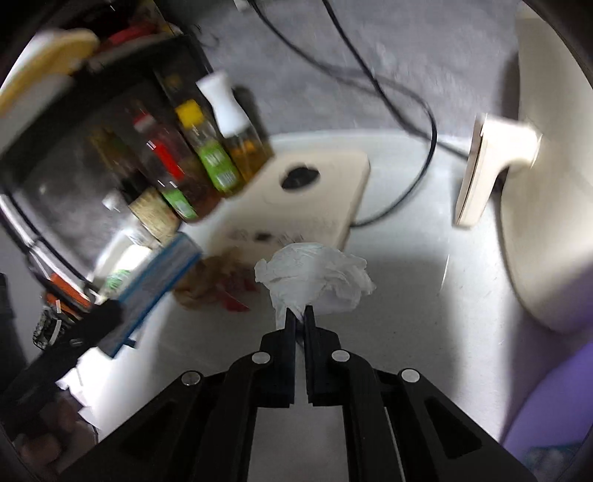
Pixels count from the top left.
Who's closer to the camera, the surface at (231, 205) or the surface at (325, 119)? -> The surface at (325, 119).
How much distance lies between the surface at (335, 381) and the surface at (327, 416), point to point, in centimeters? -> 11.3 cm.
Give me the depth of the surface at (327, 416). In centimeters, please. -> 14.4 cm.
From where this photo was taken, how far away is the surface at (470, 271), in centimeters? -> 17.6 cm.
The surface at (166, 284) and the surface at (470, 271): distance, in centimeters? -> 26.2 cm.
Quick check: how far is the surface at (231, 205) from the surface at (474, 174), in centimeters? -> 35.6 cm.
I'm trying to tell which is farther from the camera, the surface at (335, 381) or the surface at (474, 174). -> The surface at (474, 174).
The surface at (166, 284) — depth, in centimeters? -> 13.2 cm.
